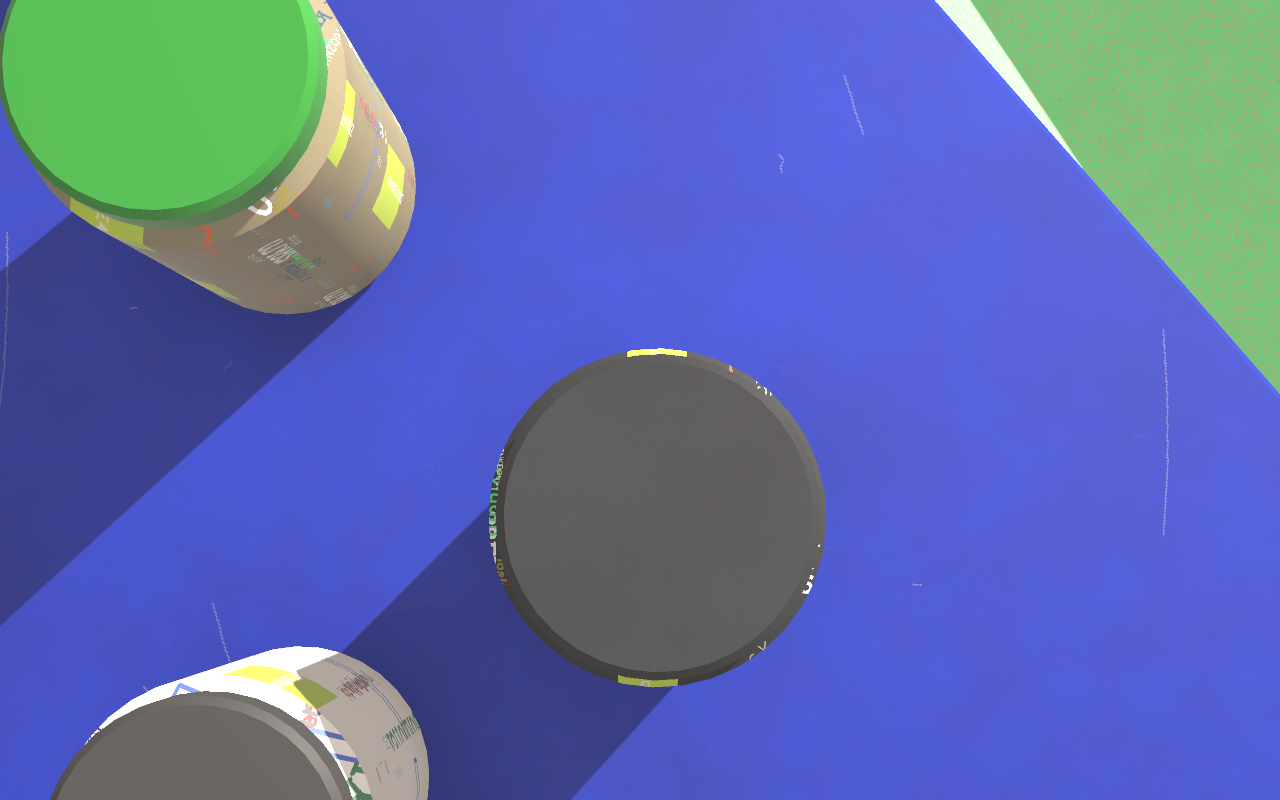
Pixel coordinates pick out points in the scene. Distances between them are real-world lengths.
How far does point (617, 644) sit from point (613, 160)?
0.678ft

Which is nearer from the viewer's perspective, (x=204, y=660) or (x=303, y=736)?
(x=303, y=736)

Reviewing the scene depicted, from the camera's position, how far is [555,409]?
372 mm

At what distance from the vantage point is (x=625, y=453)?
0.372 m

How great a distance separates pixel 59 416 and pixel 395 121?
0.142 meters

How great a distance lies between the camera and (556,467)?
1.219ft

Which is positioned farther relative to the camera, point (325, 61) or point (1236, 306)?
point (1236, 306)

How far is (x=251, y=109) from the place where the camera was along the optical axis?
379 mm

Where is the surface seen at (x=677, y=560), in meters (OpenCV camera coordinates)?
(0.008, 0.036, 0.370)

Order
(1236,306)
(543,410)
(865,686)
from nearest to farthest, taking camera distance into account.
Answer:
(543,410)
(865,686)
(1236,306)

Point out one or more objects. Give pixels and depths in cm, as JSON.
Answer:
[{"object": "jar", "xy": [214, 140], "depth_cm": 37.8}]

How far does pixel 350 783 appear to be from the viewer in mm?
406

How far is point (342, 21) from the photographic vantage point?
53.3 cm

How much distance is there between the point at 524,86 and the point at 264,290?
11.5 cm

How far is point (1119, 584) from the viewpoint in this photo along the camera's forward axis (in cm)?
51.9

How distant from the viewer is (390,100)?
53.1 centimetres

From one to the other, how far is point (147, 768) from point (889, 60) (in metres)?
0.309

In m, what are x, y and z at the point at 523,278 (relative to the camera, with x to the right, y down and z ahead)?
(-0.037, -0.038, 0.526)
